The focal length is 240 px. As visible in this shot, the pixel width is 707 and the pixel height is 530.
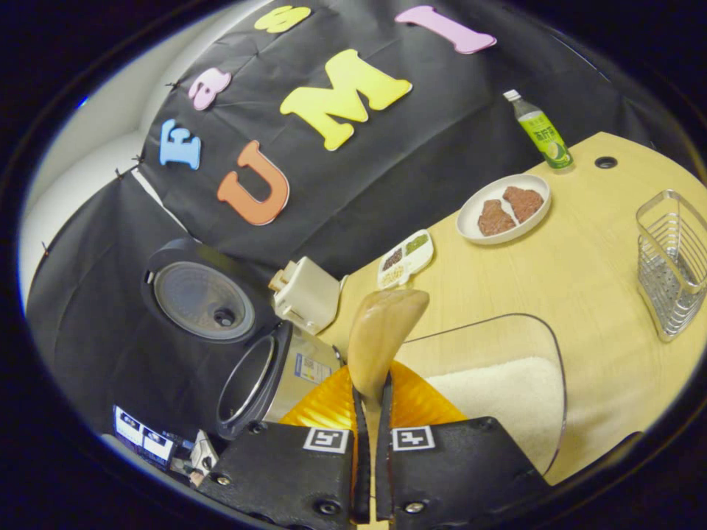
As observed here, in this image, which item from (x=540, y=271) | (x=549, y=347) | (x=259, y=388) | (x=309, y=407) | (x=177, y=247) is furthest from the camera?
(x=177, y=247)

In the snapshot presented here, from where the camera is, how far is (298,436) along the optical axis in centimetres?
5.8

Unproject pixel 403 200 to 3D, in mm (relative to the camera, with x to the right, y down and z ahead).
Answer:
(150, -223, 690)

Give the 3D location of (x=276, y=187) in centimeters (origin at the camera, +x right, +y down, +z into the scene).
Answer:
(-27.2, -31.0, 76.8)

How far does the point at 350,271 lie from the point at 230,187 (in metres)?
0.609

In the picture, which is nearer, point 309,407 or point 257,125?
point 309,407

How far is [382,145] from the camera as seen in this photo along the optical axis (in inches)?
24.10

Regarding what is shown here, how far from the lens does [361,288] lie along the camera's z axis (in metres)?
0.629

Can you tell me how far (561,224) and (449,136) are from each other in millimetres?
447

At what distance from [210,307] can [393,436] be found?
386 mm

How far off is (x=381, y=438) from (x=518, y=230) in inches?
14.57

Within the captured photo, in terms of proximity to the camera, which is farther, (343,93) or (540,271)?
(343,93)

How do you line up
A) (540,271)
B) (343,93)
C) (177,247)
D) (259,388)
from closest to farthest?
(259,388) < (540,271) < (177,247) < (343,93)

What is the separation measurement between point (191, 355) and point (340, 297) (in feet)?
2.489

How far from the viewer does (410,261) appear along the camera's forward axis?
1.694ft

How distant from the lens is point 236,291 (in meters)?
0.328

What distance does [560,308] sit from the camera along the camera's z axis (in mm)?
186

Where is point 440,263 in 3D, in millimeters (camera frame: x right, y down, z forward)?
(172, -5, 447)

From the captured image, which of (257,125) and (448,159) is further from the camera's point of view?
(257,125)

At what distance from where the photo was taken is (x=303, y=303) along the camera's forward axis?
0.572 meters

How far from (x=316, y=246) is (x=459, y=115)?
0.686 metres

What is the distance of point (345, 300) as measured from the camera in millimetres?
649

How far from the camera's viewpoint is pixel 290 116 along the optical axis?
0.617 metres
